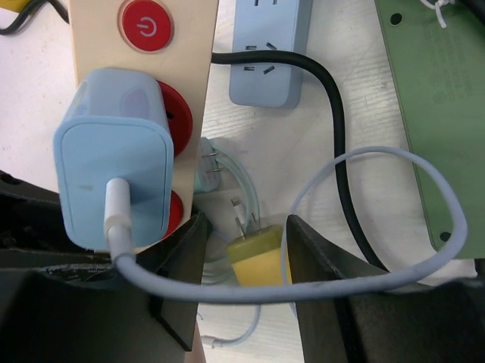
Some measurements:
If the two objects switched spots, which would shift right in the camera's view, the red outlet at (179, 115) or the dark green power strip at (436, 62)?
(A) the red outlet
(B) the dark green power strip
A

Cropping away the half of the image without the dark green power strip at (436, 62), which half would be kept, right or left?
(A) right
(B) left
A

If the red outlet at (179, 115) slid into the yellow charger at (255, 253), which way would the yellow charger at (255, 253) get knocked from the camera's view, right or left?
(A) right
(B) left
A

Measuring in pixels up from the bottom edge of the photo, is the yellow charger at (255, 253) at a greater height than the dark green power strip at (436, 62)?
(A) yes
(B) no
B

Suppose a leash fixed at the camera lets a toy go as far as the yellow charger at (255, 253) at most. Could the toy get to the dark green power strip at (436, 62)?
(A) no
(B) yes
B

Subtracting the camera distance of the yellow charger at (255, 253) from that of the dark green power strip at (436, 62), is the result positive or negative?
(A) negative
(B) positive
A

